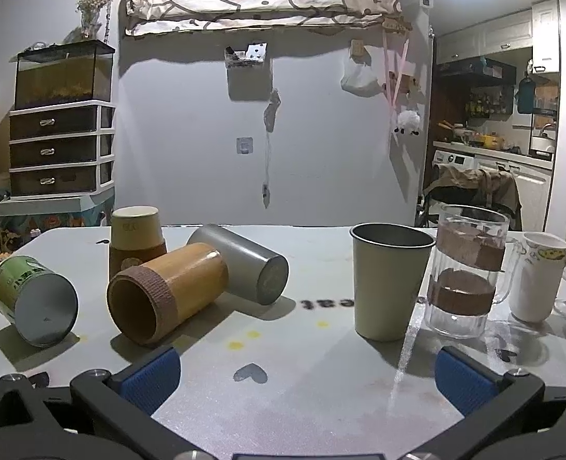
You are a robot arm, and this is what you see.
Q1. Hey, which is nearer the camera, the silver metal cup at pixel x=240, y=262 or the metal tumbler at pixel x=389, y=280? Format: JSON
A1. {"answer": "metal tumbler"}

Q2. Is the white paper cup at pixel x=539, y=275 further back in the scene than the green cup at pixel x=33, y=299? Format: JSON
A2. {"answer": true}

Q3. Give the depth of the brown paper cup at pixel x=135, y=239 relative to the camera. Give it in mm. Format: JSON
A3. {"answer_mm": 389}

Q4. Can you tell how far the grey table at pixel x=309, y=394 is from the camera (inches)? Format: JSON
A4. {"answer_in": 10.8}

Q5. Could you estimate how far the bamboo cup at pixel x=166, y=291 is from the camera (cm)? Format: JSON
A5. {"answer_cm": 32.1}

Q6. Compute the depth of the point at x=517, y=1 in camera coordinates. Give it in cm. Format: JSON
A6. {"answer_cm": 178.7}

